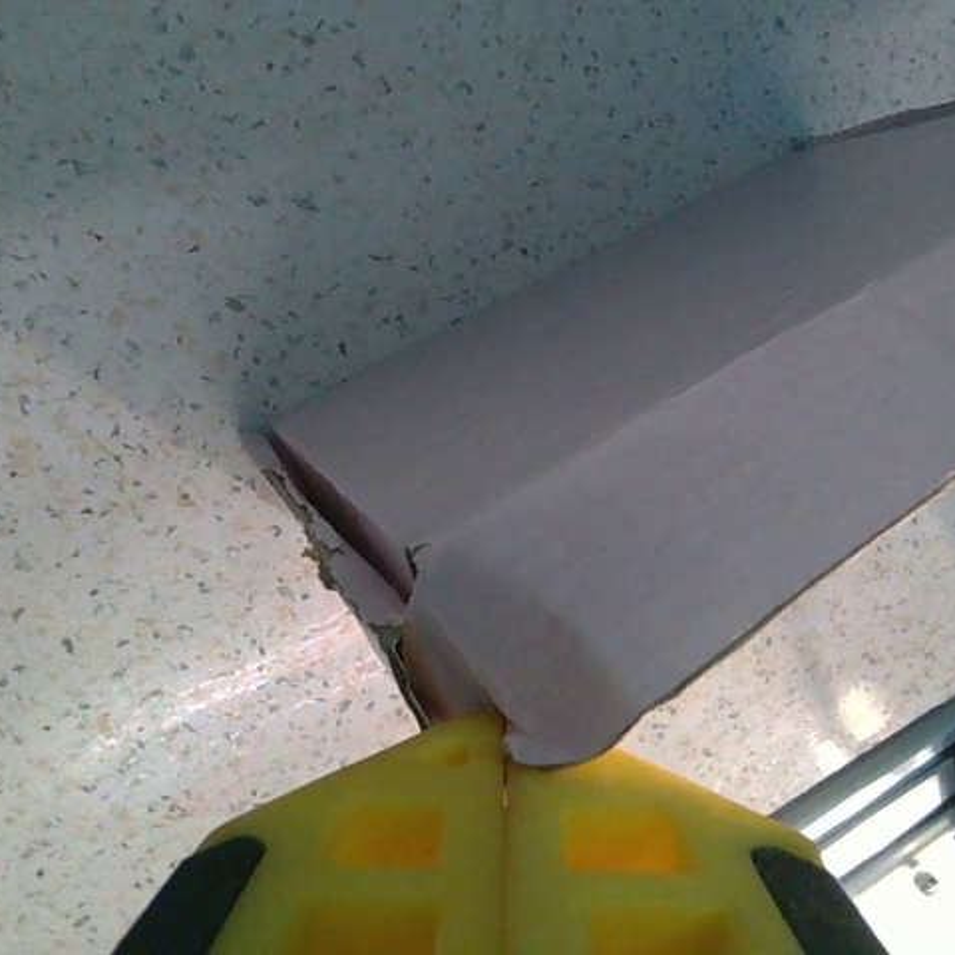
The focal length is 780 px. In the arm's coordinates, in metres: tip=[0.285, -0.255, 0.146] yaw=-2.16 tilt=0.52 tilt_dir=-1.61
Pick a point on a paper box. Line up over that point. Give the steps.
Paper box: at (568, 496)
Where the gripper would land: (294, 509)
Offset right in the picture ≈ 0.011 m
Offset up in the picture ≈ 0.031 m
Picture right, in the arm's axes = (cos(yaw), sin(yaw)) = (cos(-2.16), sin(-2.16)) = (-0.556, -0.831)
Picture up, in the arm's axes = (-sin(yaw), cos(yaw)) = (0.831, -0.556)
Move = offset right · picture right + offset up · picture up = 0.011 · (-0.556, -0.831) + 0.031 · (0.831, -0.556) = (0.020, -0.026) m
Goal = tip + move = (0.285, -0.255) + (0.020, -0.026) = (0.305, -0.281) m
Distance to move = √(0.020² + (-0.026)²) = 0.033 m
Lined up before the move (within 0.02 m)? 0.033 ≥ 0.02, so no
